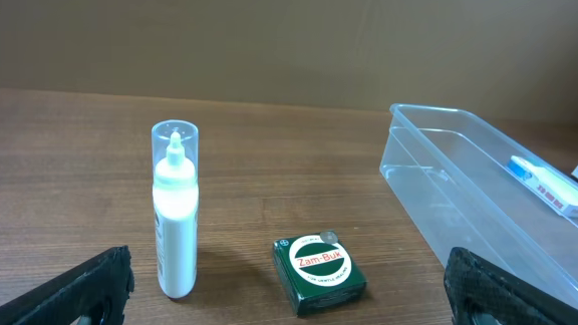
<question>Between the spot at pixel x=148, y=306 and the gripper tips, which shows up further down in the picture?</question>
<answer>the spot at pixel x=148, y=306</answer>
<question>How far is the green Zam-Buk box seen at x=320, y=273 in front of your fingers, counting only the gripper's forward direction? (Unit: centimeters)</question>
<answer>12.9 centimetres</answer>
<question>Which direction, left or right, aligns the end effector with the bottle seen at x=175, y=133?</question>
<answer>left</answer>
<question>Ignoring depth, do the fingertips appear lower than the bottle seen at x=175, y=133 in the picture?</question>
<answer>yes</answer>
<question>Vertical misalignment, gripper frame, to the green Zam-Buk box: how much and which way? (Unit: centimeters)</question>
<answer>down 14.3 centimetres</answer>
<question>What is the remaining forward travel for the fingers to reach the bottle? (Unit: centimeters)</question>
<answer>11.8 centimetres</answer>
